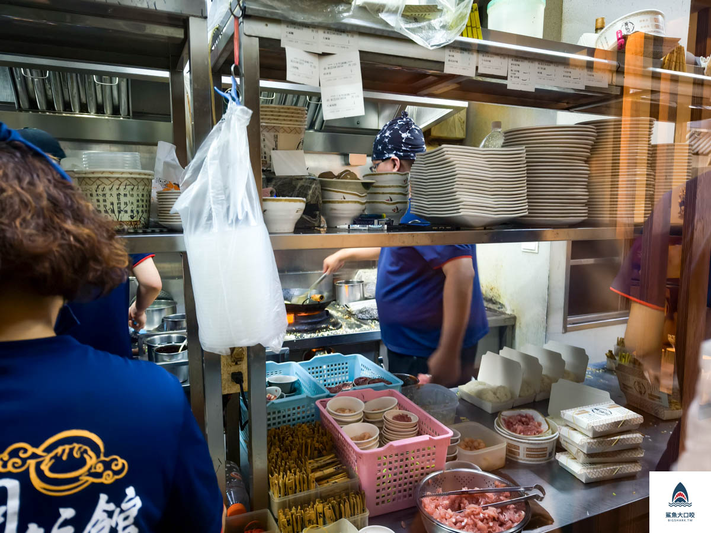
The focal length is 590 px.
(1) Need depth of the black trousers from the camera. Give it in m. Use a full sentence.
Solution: The black trousers lie at roughly 2.02 m from the camera.
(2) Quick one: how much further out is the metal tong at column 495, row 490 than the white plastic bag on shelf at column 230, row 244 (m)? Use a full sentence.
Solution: The depth gap between the white plastic bag on shelf at column 230, row 244 and the farther metal tong at column 495, row 490 is 0.23 m.
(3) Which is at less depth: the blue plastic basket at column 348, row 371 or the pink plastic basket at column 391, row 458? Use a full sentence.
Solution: Weighing the blue plastic basket at column 348, row 371 against the pink plastic basket at column 391, row 458 for camera distance, the nearer is the pink plastic basket.
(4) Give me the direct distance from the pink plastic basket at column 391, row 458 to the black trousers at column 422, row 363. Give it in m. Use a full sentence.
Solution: Going straight from the pink plastic basket at column 391, row 458 to the black trousers at column 422, row 363 covers 0.91 m.
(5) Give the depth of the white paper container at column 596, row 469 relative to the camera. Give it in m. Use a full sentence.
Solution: Along the camera's viewing axis, the white paper container at column 596, row 469 is 1.25 m out.
